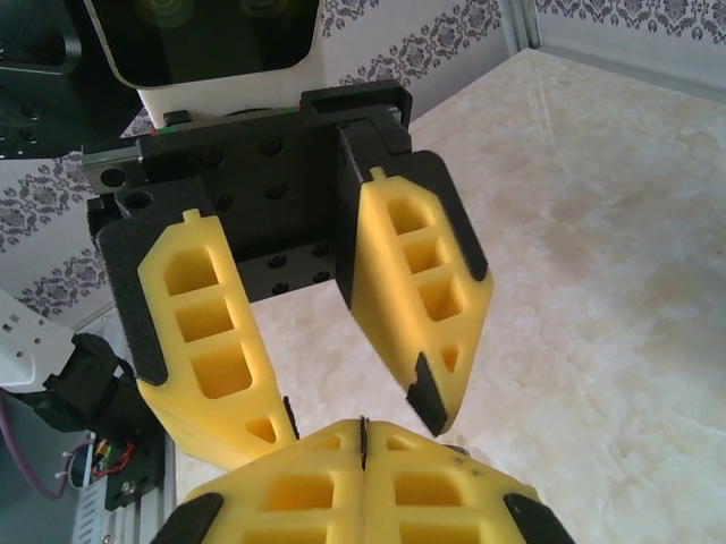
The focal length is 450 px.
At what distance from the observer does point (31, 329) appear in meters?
0.421

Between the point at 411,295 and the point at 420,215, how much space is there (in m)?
0.025

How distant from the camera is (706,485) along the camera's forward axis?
27.8cm

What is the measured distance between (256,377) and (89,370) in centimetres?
45.8

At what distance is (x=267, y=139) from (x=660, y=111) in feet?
1.792

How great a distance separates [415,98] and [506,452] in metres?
0.614

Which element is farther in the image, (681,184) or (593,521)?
(681,184)

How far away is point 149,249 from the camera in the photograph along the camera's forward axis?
0.328ft

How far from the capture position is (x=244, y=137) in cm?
11.8

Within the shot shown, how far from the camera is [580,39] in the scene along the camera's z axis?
25.77 inches

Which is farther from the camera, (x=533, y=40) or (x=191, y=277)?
(x=533, y=40)

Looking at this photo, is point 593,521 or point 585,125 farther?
point 585,125

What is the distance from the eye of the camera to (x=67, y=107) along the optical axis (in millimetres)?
170

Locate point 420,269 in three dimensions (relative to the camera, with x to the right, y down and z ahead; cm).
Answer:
(1.5, -0.2, 12.1)

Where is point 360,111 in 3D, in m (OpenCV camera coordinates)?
(-0.001, -0.049, 0.133)

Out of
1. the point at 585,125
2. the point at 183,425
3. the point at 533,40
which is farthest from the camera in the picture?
the point at 533,40

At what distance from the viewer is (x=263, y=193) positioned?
13.4 centimetres

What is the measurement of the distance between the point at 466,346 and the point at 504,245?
39.1 cm

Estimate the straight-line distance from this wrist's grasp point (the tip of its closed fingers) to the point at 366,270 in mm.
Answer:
54

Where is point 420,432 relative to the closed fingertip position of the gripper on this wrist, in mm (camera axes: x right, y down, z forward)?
(48, 99, 290)

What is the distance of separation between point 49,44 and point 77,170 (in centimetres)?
57.2

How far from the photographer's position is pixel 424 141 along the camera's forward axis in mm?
675

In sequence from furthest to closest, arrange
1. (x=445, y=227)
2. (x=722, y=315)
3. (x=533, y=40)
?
(x=533, y=40) > (x=722, y=315) > (x=445, y=227)

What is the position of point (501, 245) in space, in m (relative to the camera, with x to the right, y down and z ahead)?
(0.148, -0.034, 0.477)

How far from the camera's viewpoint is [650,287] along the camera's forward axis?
0.375 m

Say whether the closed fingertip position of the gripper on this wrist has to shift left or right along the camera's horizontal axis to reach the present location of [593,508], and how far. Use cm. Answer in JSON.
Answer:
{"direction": "right", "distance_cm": 15.4}

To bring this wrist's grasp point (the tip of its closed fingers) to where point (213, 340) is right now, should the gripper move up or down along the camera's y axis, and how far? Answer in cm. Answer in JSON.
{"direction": "up", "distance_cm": 2.2}
